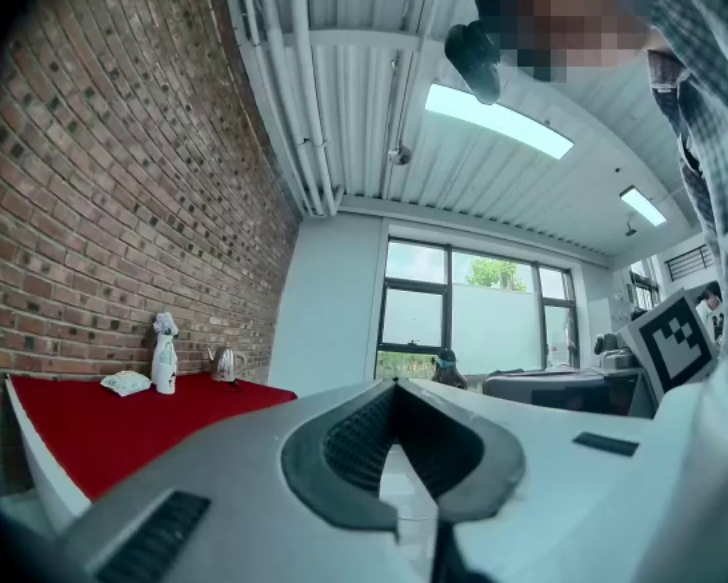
What's the depth of the point at x=555, y=268 in this frame, in feet? Round it. approx. 9 ft
Which sits closer to the camera, the point at x=284, y=123 or the point at x=378, y=307, in this frame? the point at x=284, y=123
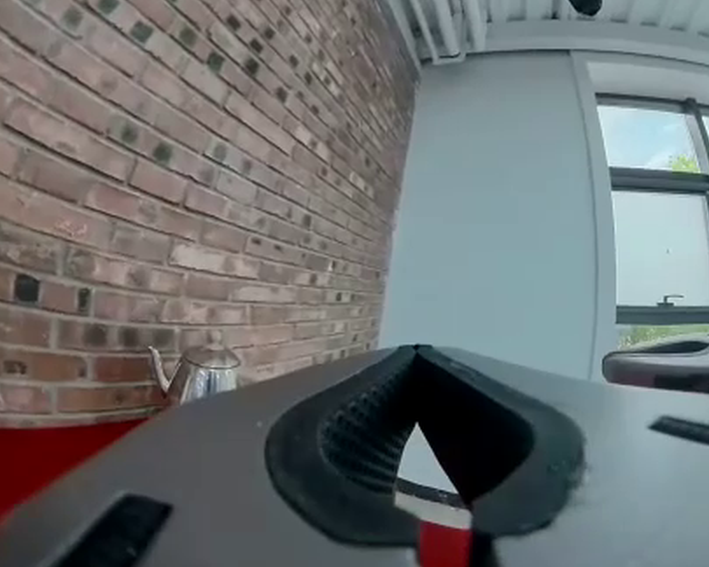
What's the depth of the point at x=526, y=305 in this frame, in feet? Round it. approx. 3 ft
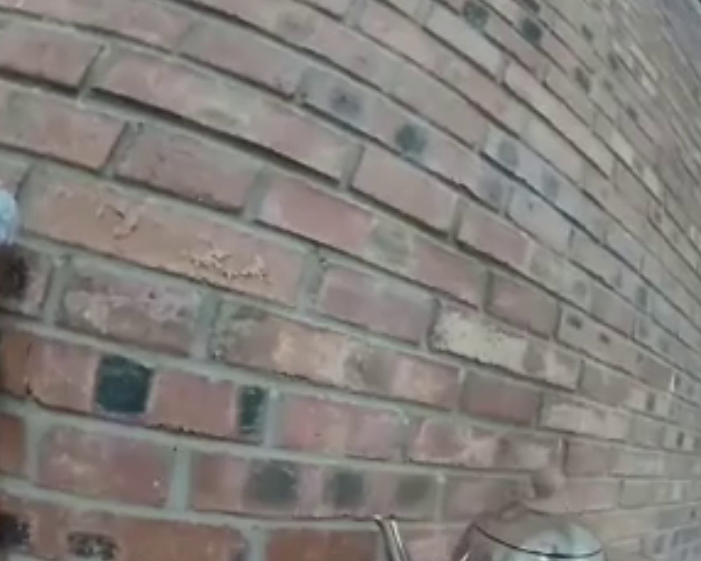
What's the depth of the point at x=231, y=508 in this frame, in feet? Round it. approx. 1 ft
